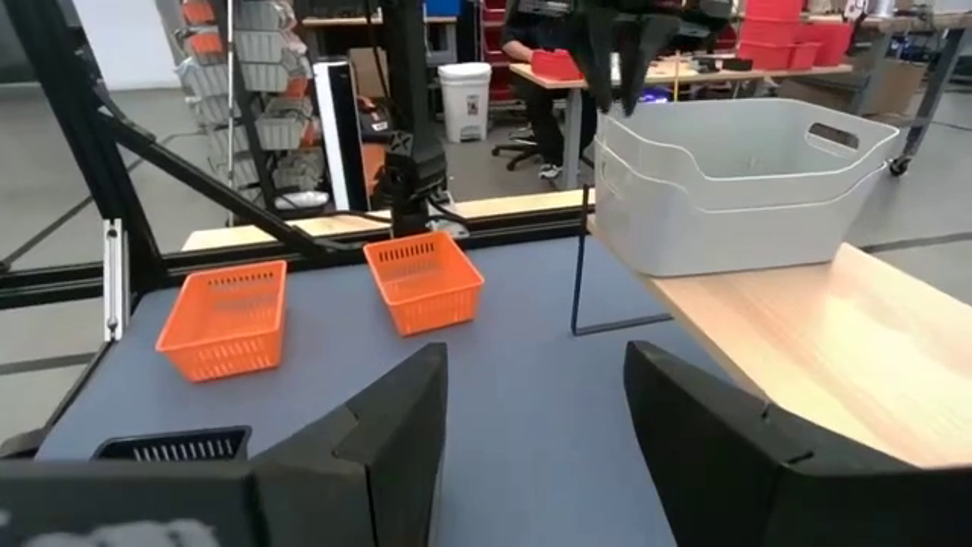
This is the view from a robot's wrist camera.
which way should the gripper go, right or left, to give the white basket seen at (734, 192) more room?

Left

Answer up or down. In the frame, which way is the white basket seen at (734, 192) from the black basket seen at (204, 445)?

Up

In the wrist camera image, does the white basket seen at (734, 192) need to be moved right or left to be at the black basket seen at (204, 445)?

Left

